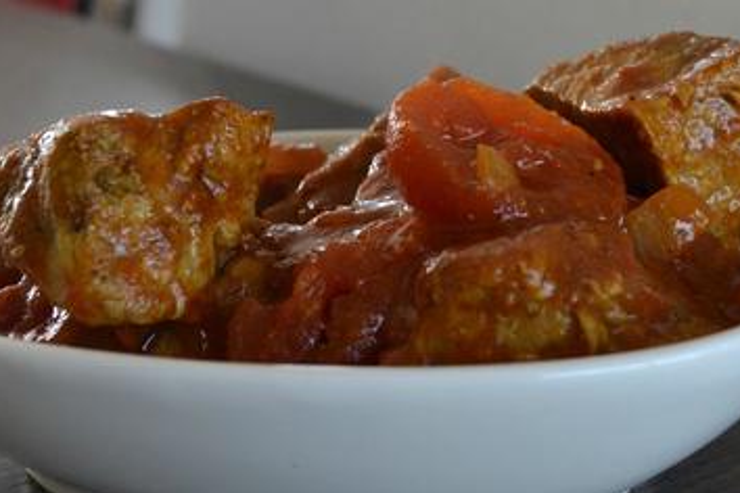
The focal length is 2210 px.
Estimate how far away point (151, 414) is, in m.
0.300
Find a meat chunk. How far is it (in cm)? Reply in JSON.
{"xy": [544, 301], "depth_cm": 31.5}
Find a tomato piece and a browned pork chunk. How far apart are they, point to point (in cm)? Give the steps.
Tomato piece: at (494, 151), depth ≈ 34.3 cm
Browned pork chunk: at (128, 207), depth ≈ 33.2 cm
Offset in the image plane ≈ 5.6 cm
Depth offset = 34.3 - 33.2 = 1.1 cm
Distance = √(offset in the image plane² + depth offset²) = √(5.6² + 1.1²) = 5.7 cm
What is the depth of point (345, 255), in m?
0.335
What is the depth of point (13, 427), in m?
0.316
